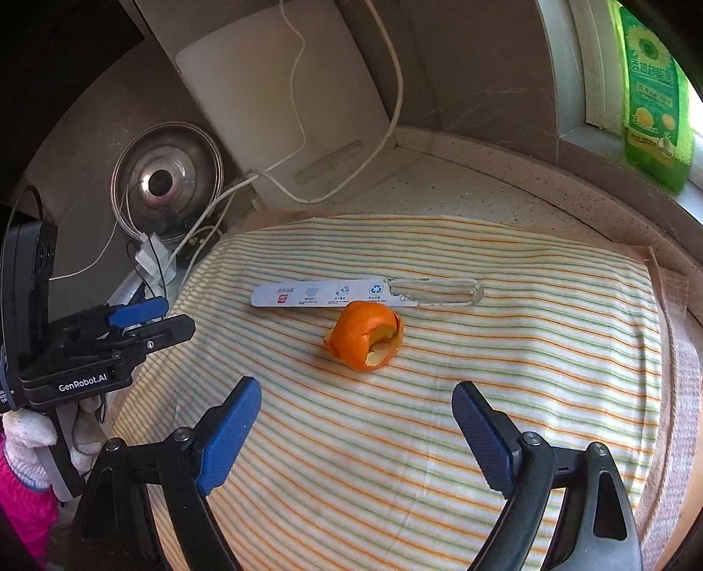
What distance separates the striped cloth at (483, 352) from the long white wrapper strip at (325, 294)? Answer: Around 5.5in.
camera to the striped cloth at (483, 352) distance pls Answer: Around 6.6in.
Which sits further from the lens, the long white wrapper strip at (325, 294) or the curled orange peel at (365, 336)? Answer: The long white wrapper strip.
